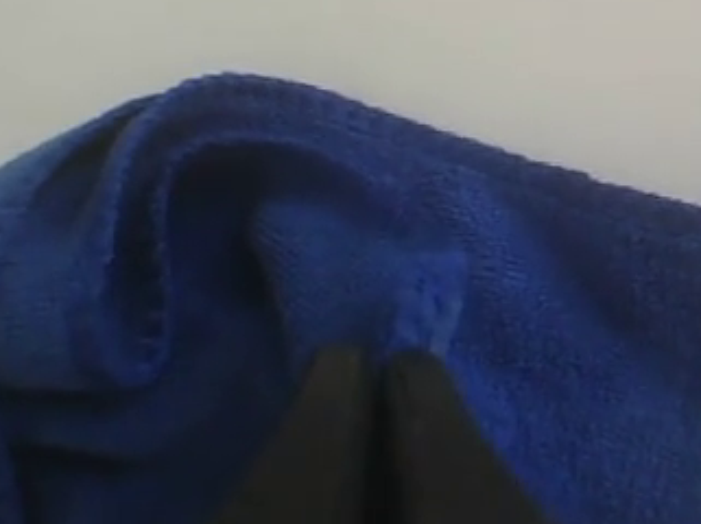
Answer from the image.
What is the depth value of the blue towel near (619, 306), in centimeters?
17.8 centimeters

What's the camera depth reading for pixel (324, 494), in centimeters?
8.8 centimeters

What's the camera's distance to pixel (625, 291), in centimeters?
17.8 centimeters

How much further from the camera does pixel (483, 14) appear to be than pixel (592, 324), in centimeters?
2.9 centimeters

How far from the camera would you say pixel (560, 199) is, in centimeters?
18.2 centimeters

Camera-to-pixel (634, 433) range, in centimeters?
17.3 centimeters

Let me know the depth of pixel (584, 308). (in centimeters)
17.9 centimeters

